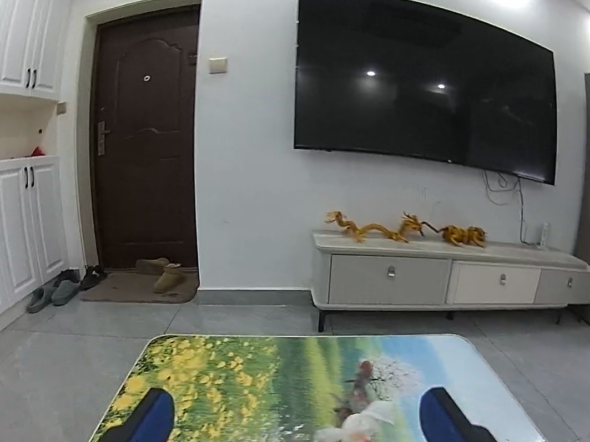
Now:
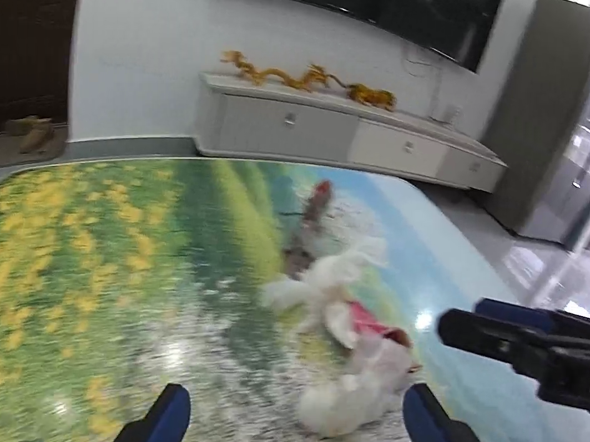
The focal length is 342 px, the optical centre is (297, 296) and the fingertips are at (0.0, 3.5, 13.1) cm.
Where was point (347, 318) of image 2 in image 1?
out of view
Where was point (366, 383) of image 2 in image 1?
out of view
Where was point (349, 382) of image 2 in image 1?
out of view
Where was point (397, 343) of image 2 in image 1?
out of view
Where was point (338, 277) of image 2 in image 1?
[358, 427]
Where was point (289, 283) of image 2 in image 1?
[331, 430]
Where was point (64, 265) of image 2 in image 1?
[200, 408]
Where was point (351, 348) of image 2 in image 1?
out of view
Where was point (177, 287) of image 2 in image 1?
[268, 428]
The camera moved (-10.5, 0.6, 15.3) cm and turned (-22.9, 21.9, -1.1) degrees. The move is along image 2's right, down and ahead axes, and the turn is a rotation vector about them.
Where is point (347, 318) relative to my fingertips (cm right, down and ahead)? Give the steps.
Same point in image 1: out of view, so can't triangulate
Depth ≈ 21.9 cm
Right of the camera = (x − centre x) × depth / focal length = (347 − 297) × 21.9 / 342 = 3.2 cm
Down from the camera = (y − centre y) × depth / focal length = (318 − 296) × 21.9 / 342 = 1.4 cm
Offset = (right, down, depth) − fingertips = (3.2, 1.4, 21.9) − (0.0, 3.5, 13.1) = (3.2, -2.1, 8.8) cm
Is that point where the fingertips would close? no
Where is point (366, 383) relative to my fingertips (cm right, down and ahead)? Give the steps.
Same point in image 1: out of view, so can't triangulate
Depth ≈ 18.9 cm
Right of the camera ≈ 4.0 cm
Down from the camera ≈ 5.0 cm
Offset = (right, down, depth) − fingertips = (4.0, 5.0, 18.9) − (0.0, 3.5, 13.1) = (4.0, 1.5, 5.8) cm
Is that point where the fingertips would close? no
